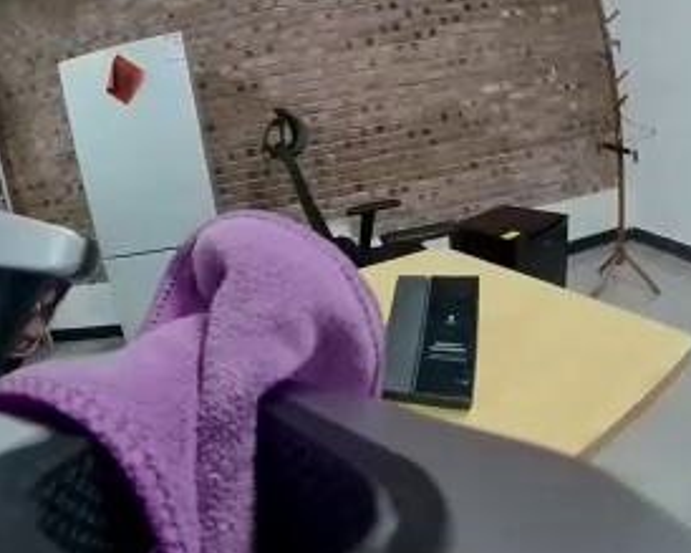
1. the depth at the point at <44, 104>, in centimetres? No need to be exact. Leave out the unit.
147
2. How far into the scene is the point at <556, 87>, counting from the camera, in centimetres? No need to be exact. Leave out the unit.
211
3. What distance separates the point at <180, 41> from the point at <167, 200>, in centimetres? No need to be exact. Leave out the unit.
60
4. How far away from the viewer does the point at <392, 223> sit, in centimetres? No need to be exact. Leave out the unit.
217
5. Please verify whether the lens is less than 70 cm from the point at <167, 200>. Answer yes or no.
no
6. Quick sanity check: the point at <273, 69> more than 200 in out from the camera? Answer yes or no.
no
